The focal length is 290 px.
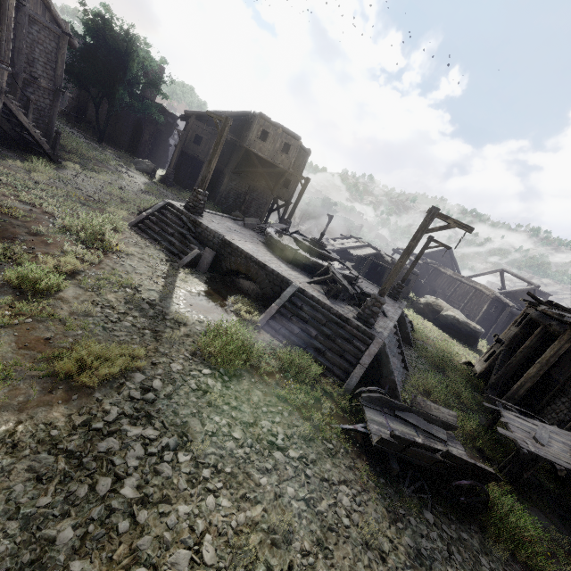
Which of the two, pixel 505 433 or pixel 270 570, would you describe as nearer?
pixel 270 570

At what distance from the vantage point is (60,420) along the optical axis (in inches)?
171

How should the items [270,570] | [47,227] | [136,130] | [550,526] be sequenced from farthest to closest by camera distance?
1. [136,130]
2. [47,227]
3. [550,526]
4. [270,570]

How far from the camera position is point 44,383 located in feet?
15.6

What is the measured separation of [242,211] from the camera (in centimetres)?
3003

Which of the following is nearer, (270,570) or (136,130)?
(270,570)

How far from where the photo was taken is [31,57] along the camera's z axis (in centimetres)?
1515

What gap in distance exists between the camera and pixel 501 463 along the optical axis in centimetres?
887

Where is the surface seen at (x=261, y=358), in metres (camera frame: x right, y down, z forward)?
(-0.70, 2.15, 8.45)

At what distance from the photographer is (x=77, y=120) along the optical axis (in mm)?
31469

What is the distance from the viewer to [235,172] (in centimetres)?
2808

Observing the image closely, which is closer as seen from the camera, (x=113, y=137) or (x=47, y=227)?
(x=47, y=227)

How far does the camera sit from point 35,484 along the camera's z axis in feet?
11.7

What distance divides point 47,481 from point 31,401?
1376 millimetres

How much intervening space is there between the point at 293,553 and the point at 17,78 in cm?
2291

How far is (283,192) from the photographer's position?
30984 millimetres

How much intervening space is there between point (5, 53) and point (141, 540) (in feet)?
61.1

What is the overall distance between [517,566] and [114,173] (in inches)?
1051

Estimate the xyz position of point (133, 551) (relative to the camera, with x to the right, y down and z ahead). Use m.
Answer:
(-1.82, 3.19, 3.42)

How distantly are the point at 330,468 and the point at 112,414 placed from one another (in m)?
4.31

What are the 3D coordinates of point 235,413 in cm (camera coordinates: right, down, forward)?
(-105, 273, 608)

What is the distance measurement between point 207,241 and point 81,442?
989 cm

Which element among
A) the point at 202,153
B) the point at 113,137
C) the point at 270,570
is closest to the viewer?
the point at 270,570
